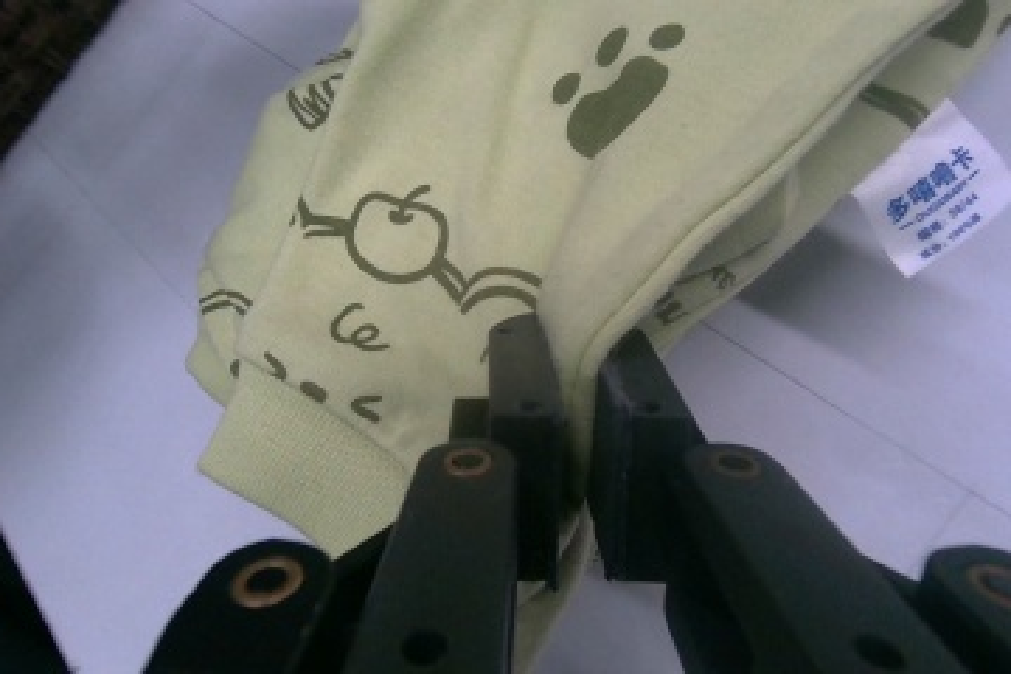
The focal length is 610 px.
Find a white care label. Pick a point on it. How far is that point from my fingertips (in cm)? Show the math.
Where the fingertips would meet: pixel (552, 383), depth ≈ 11.2 cm
White care label: pixel (936, 183), depth ≈ 14.1 cm
Forward = object depth - fingertip depth = 14.1 - 11.2 = 2.9 cm
Right of the fingertips ≈ 9.2 cm
Down from the fingertips ≈ -4.4 cm
Straight-line distance = √(forward² + right² + down²) = √(2.9² + 9.2² + (-4.4)²) = 10.6 cm
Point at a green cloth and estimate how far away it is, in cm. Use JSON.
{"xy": [473, 155], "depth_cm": 11.3}
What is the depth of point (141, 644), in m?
0.188
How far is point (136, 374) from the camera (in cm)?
21.8
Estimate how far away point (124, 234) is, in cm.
24.0
